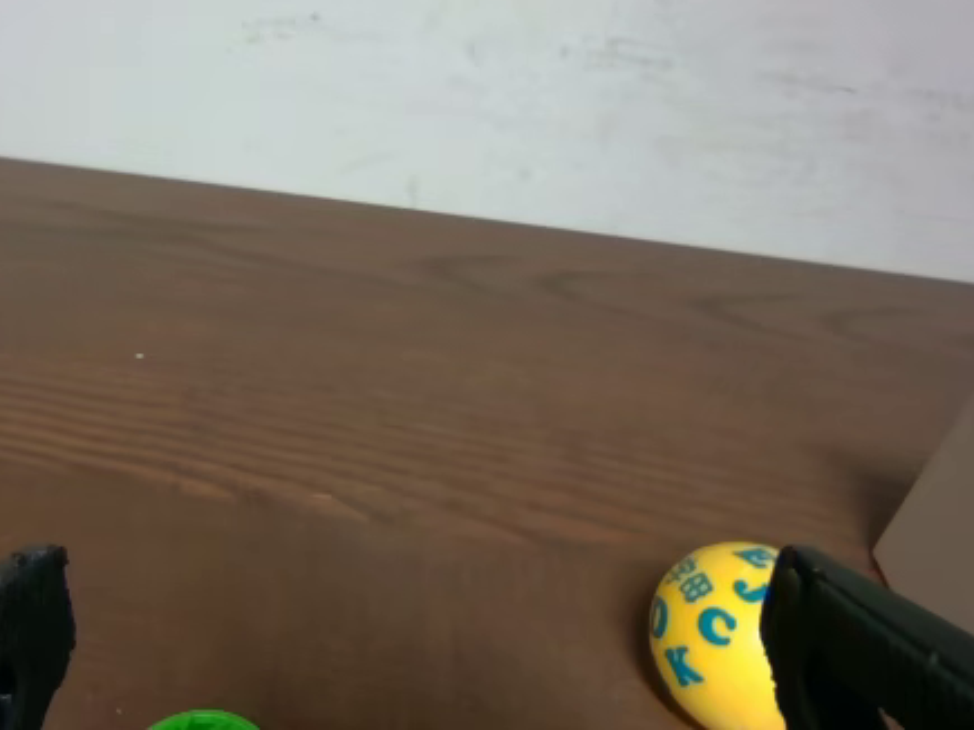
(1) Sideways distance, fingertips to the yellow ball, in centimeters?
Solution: 9.5 cm right
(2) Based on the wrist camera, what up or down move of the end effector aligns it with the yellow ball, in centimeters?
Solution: 11.6 cm down
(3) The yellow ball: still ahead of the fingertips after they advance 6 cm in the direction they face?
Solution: yes
